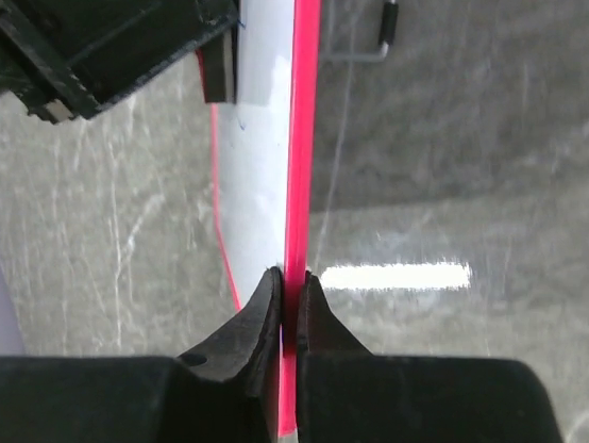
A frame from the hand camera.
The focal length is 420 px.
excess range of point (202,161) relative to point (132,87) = 22 centimeters.
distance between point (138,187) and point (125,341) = 22 centimeters.
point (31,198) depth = 63 centimeters.
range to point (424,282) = 32 centimeters.
